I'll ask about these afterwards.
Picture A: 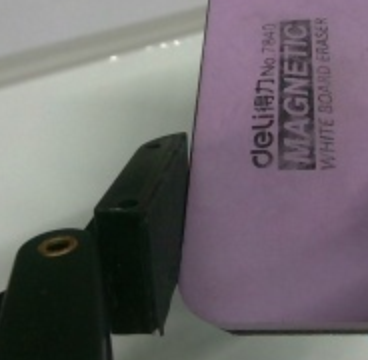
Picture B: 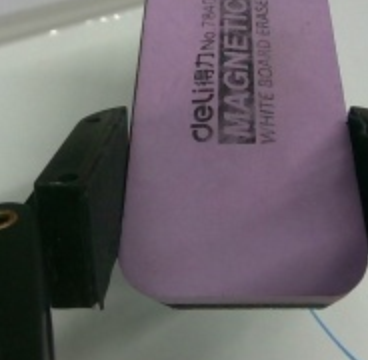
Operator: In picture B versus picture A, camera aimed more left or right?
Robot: right
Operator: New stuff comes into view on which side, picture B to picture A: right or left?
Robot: left
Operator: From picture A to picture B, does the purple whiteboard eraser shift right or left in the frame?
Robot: left
